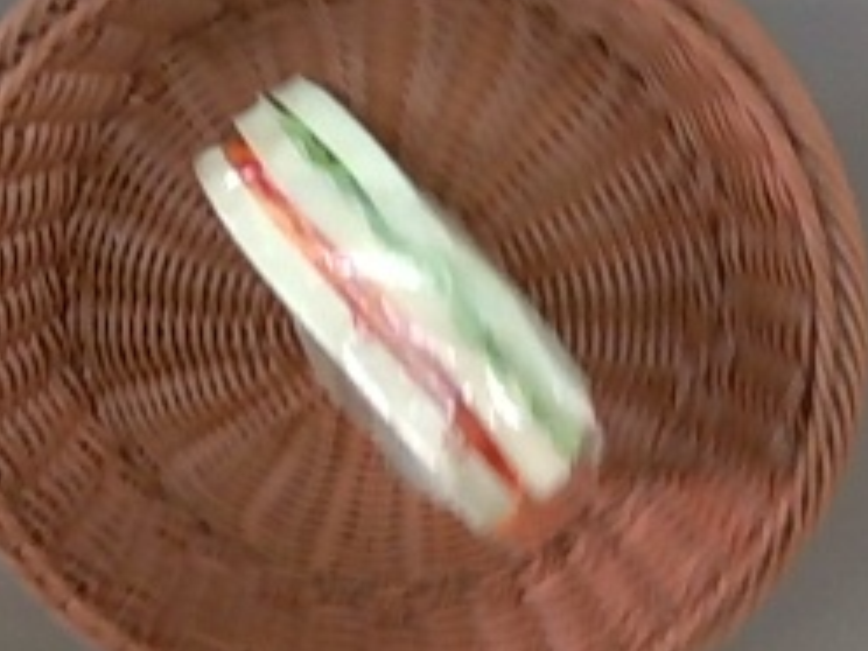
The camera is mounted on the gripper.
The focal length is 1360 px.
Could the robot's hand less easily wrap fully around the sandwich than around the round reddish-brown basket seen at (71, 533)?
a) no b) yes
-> a
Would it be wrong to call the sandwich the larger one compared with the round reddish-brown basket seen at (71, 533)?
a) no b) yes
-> b
